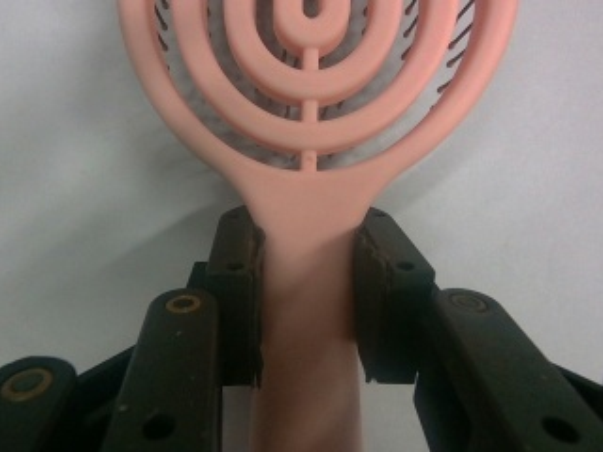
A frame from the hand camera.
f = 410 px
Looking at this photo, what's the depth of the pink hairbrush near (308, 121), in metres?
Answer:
Approximately 0.073m
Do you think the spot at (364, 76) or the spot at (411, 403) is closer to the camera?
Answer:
The spot at (364, 76)
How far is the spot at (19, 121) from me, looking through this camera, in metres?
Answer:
Approximately 0.103m
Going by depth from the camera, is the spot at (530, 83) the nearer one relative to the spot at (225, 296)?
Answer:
No
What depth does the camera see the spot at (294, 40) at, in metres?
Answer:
Approximately 0.075m
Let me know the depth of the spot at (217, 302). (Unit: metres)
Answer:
Approximately 0.068m
